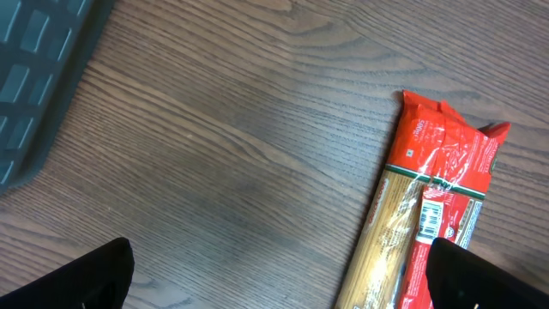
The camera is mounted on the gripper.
Input: Gripper needs to go left or right to reach the red pasta packet at column 460, row 147?
Output: right
Input: how far forward along the gripper's axis is the red pasta packet at column 460, row 147 relative to the finger tips
Output: about 12.5 cm
